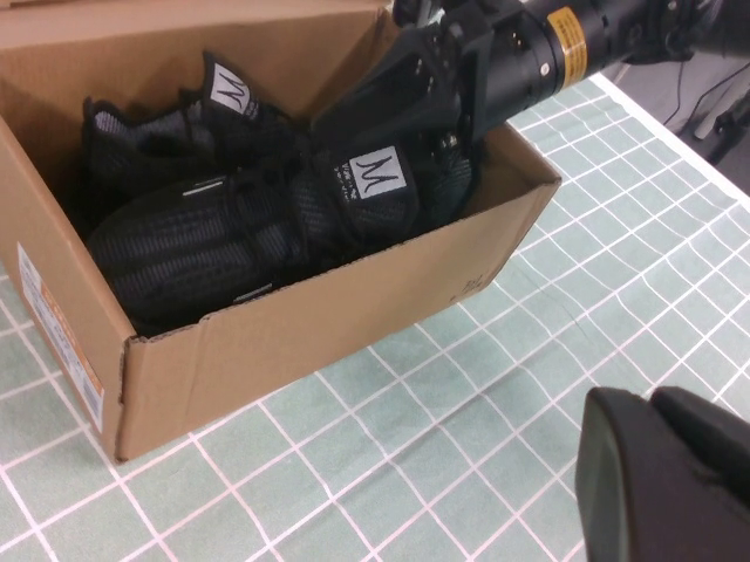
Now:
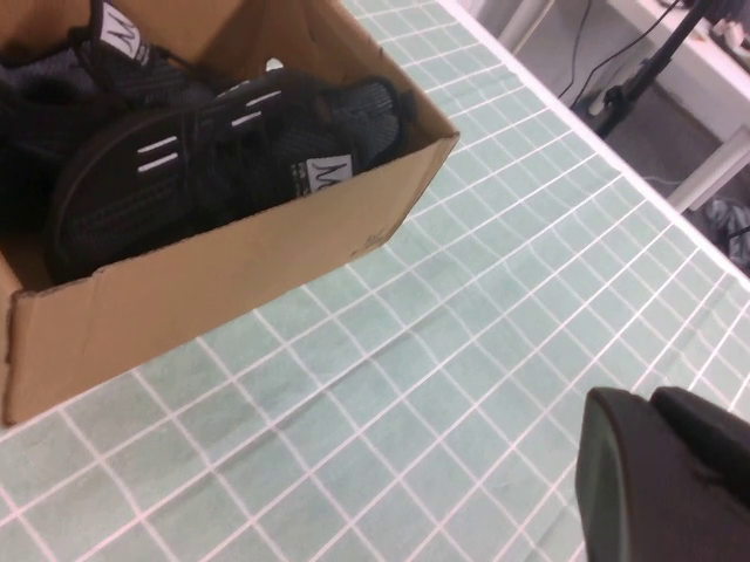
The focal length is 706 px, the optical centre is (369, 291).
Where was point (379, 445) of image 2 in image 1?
[494, 481]
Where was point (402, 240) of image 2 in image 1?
[510, 275]
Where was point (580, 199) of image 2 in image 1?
[695, 229]
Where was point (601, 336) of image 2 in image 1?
[724, 371]
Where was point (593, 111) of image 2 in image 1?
[700, 135]
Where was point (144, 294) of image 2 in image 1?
[273, 332]
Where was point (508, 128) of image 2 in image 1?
[614, 159]
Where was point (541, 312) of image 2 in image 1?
[659, 346]
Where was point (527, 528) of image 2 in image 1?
out of view
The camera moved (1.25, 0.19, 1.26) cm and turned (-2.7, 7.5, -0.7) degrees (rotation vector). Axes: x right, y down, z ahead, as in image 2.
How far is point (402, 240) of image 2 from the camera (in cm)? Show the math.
Same point in image 1: (510, 275)
Lens distortion: small
Corrected for the turn = (510, 275) rotated by (2.7, -7.5, 0.7) degrees = (416, 243)
Disparity in x = 416 − 402 = 14 px
Pixels from centre = 416 − 369 = 47 px
Depth = (focal length × move right − pixels from centre × move ahead) / disparity = (706 × 1.25 − 47 × 1.26) / 14 = (882.5 − 59.22) / 14 = 823.28 / 14 = 58.8 cm
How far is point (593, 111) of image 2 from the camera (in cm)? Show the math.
Same point in image 1: (700, 135)
Lens distortion: small
Corrected for the turn = (700, 135) rotated by (2.7, -7.5, 0.7) degrees = (598, 112)
Disparity in x = 598 − 593 = 5 px, too small to triangulate
Depth ≈ 113.9 cm
